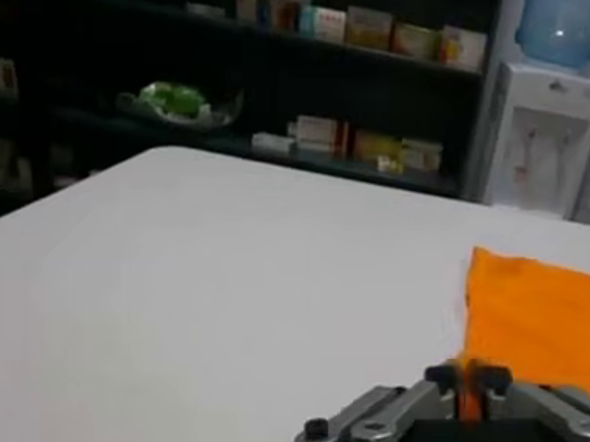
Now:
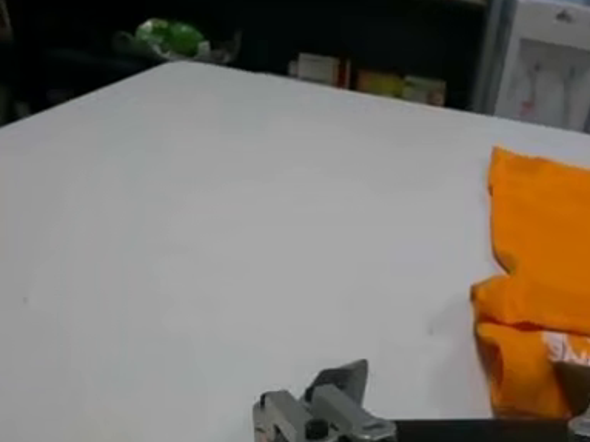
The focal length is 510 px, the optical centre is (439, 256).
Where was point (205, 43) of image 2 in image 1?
[206, 106]
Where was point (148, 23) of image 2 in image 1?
[151, 87]
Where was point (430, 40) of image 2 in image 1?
[427, 105]
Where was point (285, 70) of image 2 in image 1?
[284, 130]
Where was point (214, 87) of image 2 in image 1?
[193, 175]
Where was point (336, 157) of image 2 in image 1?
[307, 259]
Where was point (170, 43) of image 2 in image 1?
[171, 105]
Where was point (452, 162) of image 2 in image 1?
[428, 261]
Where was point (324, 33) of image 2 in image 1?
[323, 96]
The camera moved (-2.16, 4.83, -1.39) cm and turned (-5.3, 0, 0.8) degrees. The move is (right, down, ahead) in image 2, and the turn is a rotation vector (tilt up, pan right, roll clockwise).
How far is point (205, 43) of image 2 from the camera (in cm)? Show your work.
Same point in image 1: (206, 106)
Lens distortion: small
Without the rotation = (206, 106) rotated by (5.3, 0, -0.8) degrees = (196, 57)
Shift in y = 57 - 43 = 14 px
Pixels from centre = 57 - 256 = -199 px
Depth = (focal length * move down - pixels from centre * move ahead) / shift = (510 * 4.83 - (-199) * (-1.39)) / 14 = (2463.3 - 276.61) / 14 = 2186.69 / 14 = 156.2 cm
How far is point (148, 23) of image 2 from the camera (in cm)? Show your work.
Same point in image 1: (151, 87)
Lens distortion: small
Without the rotation = (151, 87) rotated by (5.3, 0, -0.8) degrees = (138, 37)
Shift in y = 37 - 23 = 14 px
Pixels from centre = 37 - 256 = -219 px
Depth = (focal length * move down - pixels from centre * move ahead) / shift = (510 * 4.83 - (-219) * (-1.39)) / 14 = (2463.3 - 304.41) / 14 = 2158.89 / 14 = 154.2 cm
